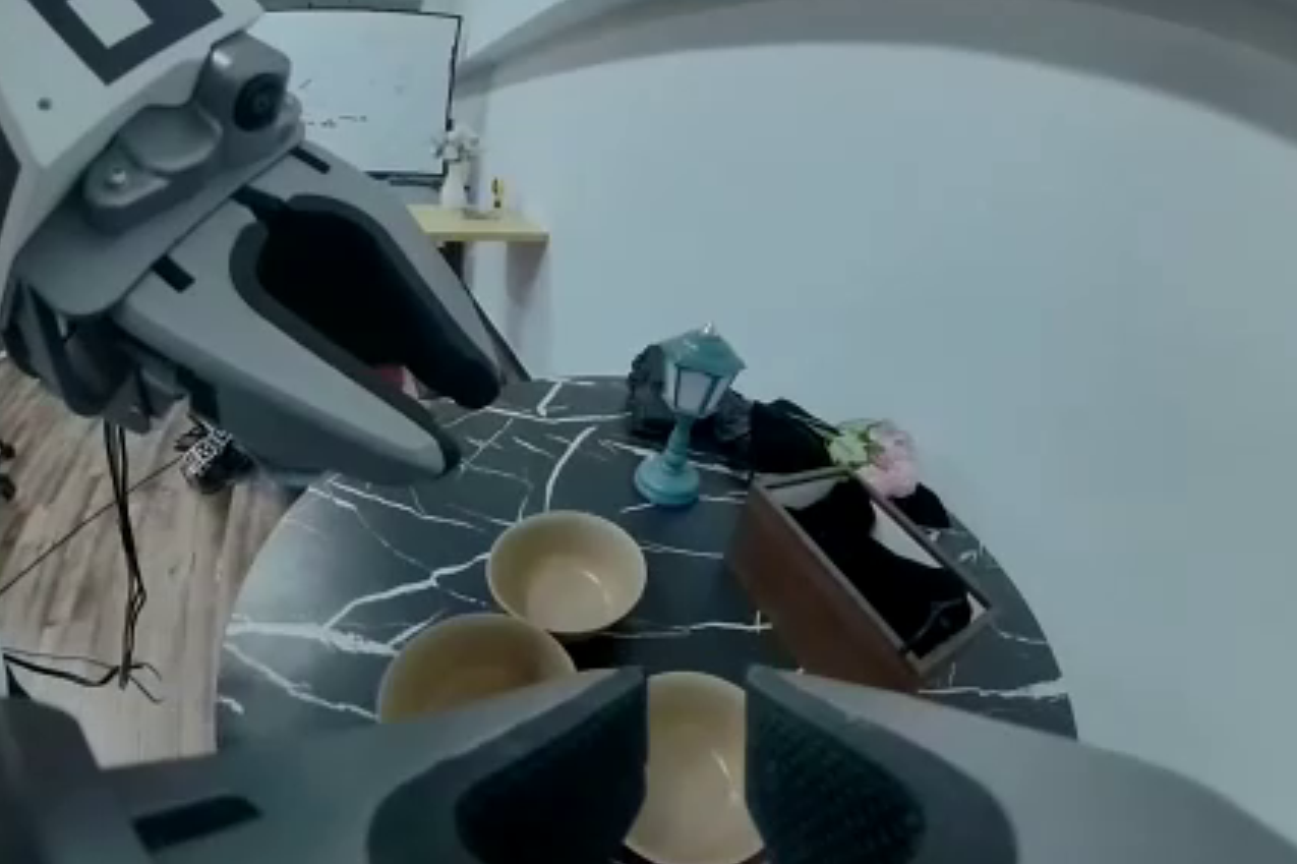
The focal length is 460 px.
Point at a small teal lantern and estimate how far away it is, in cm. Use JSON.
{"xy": [703, 364], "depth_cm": 40.4}
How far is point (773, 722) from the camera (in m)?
0.093
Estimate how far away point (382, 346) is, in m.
0.149
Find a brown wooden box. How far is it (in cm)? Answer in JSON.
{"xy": [825, 621], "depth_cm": 32.6}
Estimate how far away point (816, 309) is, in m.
0.741
